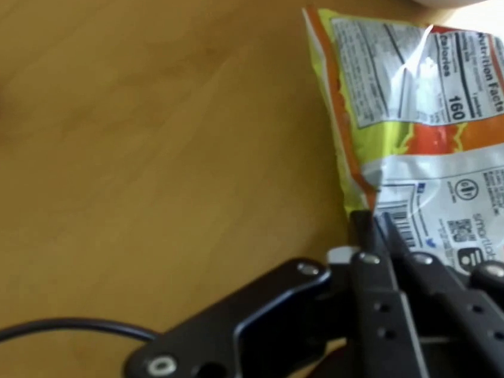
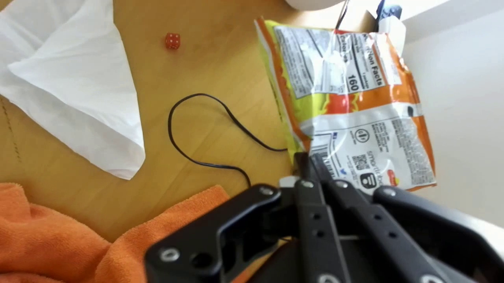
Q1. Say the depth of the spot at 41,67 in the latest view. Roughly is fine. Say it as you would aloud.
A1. Three hundred two millimetres

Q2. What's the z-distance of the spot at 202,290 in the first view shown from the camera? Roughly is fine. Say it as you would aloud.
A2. One hundred fifty-five millimetres

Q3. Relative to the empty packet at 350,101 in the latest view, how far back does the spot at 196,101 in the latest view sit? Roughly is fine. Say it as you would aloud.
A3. Two hundred twenty-three millimetres

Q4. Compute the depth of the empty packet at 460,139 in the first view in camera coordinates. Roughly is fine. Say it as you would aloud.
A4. One hundred sixty-six millimetres

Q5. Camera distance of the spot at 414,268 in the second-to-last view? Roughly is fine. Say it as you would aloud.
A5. One hundred nineteen millimetres

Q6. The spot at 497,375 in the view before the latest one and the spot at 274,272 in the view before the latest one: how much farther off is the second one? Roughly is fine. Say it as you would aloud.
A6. Forty-six millimetres

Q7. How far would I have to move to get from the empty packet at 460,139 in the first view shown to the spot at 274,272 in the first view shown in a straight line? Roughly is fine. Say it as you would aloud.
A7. Ninety-nine millimetres

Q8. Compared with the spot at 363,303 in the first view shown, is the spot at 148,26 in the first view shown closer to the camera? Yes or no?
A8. No

